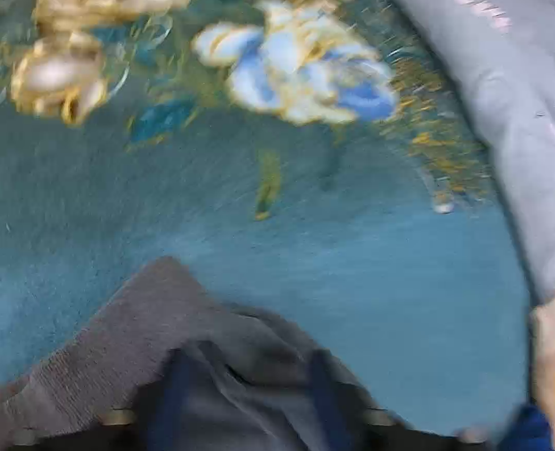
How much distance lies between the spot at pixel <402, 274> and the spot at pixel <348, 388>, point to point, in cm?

About 12.1 centimetres.

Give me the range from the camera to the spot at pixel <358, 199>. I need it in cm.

About 20.4 centimetres.

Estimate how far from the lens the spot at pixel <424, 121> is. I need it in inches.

About 11.0 inches.

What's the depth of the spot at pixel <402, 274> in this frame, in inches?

About 7.6 inches.

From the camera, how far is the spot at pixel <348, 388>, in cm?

About 8.8 centimetres.

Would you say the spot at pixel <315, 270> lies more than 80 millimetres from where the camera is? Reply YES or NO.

YES.

